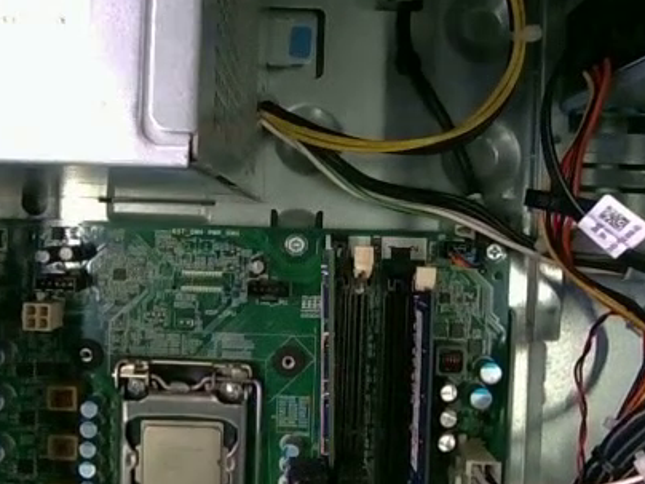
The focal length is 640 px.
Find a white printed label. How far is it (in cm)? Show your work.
Position in the image: (617, 229)
Edge pixels: (594, 207), (635, 245)
Size in the image = √((635 − 594)² + (245 − 207)²) = 56 px
Actual size ≈ 1.4 cm
Distance = focal length × actual size ÷ size in the image = 640 × 1.4 ÷ 56 = 16.0 cm
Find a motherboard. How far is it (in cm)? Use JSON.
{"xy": [80, 392], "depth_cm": 23.0}
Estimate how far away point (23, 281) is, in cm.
23.4
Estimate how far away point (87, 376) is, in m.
0.234
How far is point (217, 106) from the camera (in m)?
0.115
